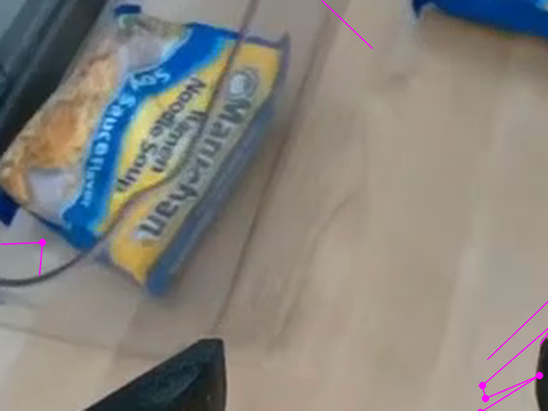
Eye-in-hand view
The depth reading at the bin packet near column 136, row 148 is 30 centimeters.
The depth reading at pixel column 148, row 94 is 31 centimeters.
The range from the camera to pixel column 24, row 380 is 30 centimeters.
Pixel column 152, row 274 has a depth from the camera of 28 centimeters.
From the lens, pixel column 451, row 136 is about 30 centimeters away.
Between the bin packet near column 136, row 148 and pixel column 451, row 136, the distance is 15 centimeters.
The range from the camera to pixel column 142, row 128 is 31 centimeters.
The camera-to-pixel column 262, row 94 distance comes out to 31 centimeters.
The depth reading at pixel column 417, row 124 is 31 centimeters.
